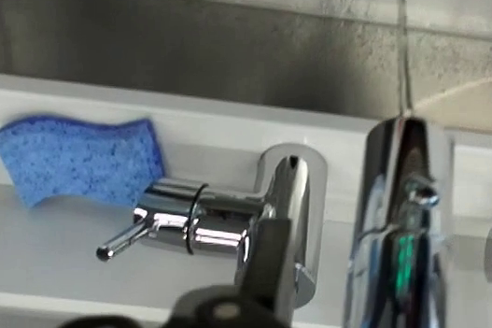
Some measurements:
**Question:** how long is the thing, the blue sponge seen at <67, 157>
(1) 0.108 meters
(2) 0.219 meters
(3) 0.054 meters
(4) 0.443 meters
**Answer:** 1

**Question:** Depth reading at the blue sponge seen at <67, 157>?
(1) 0.482 meters
(2) 0.180 meters
(3) 0.295 meters
**Answer:** 1

